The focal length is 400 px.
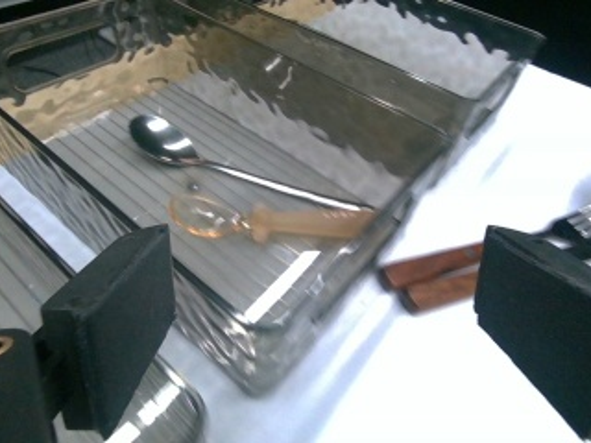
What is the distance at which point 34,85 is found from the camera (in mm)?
275

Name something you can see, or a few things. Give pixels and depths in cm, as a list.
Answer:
- spoon [176, 150]: 28.7 cm
- amber-handled utensil [266, 220]: 25.9 cm

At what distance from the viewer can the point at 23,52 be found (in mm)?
261

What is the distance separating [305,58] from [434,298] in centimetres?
18.8

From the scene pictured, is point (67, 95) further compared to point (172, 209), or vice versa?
point (67, 95)

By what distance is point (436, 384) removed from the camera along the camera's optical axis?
0.21m

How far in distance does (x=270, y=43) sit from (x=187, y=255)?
17.5cm

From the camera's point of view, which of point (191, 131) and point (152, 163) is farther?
point (191, 131)

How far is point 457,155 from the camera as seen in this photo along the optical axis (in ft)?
1.01

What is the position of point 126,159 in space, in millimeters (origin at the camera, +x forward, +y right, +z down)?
(285, -121, -44)

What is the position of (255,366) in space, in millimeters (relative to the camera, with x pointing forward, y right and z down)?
(159, -16, 58)

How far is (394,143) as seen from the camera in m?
0.24

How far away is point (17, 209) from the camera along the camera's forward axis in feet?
0.80

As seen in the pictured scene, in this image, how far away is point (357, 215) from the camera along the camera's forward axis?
10.80 inches

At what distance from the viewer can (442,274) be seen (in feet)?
0.79

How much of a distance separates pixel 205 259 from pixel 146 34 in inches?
8.05

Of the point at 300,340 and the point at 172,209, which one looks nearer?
the point at 300,340

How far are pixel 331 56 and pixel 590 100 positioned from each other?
308mm
